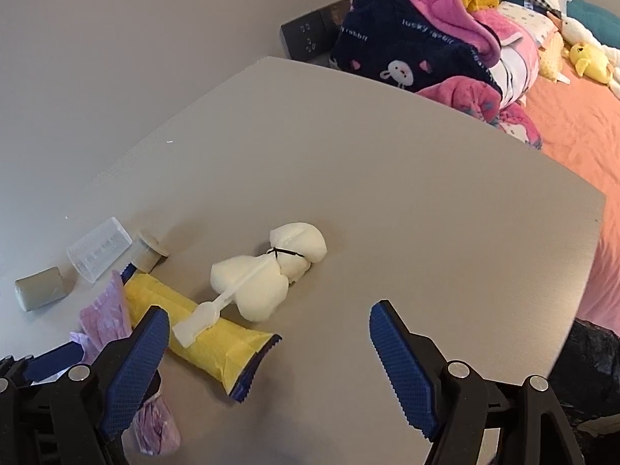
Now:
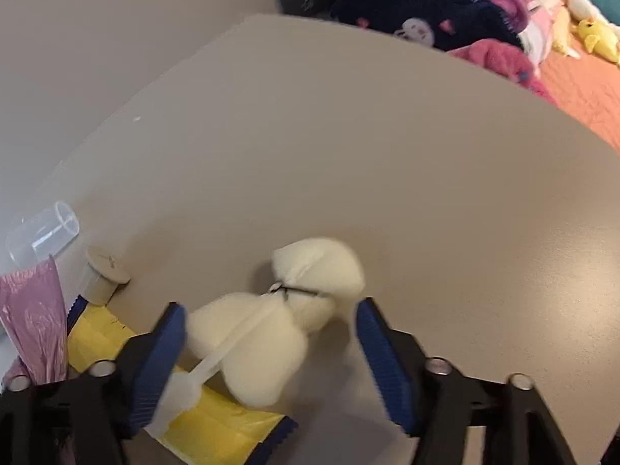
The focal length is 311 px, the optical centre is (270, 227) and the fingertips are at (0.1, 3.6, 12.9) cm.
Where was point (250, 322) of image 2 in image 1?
[254, 269]
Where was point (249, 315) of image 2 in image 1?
[253, 265]
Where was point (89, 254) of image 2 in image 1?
[140, 233]
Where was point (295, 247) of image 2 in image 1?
[284, 227]
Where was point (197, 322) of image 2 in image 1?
[218, 270]
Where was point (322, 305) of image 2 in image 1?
[299, 261]
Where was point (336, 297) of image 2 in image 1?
[308, 258]
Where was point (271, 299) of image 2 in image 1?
[267, 256]
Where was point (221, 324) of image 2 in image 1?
[236, 269]
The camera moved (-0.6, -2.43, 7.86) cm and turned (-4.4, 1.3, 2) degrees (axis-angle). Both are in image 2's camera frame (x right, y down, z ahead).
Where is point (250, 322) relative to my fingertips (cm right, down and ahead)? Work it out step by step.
Match in image 1: (254, 269)
Lens distortion: small
Corrected for the turn = (254, 269) rotated by (4.4, -1.3, -2) degrees = (248, 246)
Parallax in y = 246 - 322 = -76 px
Pixels from centre = 246 - 227 = 19 px
Depth = (focal length × move down - pixels from centre × move ahead) / parallax = (311 × (-2.43) - 19 × 7.86) / (-76) = (-755.73 - 149.34) / (-76) = -905.07 / (-76) = 11.9 cm
Right of the camera = (x - centre x) × depth / focal length = (250 - 270) × 11.9 / 311 = -0.8 cm
Down from the camera = (y - centre y) × depth / focal length = (322 - 227) × 11.9 / 311 = 3.6 cm
From the fingertips = (right, down, depth) - fingertips = (-0.8, 3.6, 11.9) - (0.1, 3.6, 12.9) = (-0.9, 0.0, -1.0) cm
Between the fingers? yes
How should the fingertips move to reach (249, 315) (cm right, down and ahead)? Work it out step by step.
Match in image 1: (253, 265)
Lens distortion: small
Corrected for the turn = (253, 265) rotated by (4.4, -1.3, -2) degrees = (247, 242)
Parallax in y = 242 - 315 = -73 px
Pixels from centre = 242 - 227 = 15 px
Depth = (focal length × move down - pixels from centre × move ahead) / parallax = (311 × (-2.43) - 15 × 7.86) / (-73) = (-755.73 - 117.9) / (-73) = -873.63 / (-73) = 12.0 cm
Right of the camera = (x - centre x) × depth / focal length = (249 - 270) × 12.0 / 311 = -0.8 cm
Down from the camera = (y - centre y) × depth / focal length = (315 - 227) × 12.0 / 311 = 3.4 cm
From the fingertips = (right, down, depth) - fingertips = (-0.8, 3.4, 12.0) - (0.1, 3.6, 12.9) = (-0.9, -0.2, -0.9) cm
Between the fingers? yes
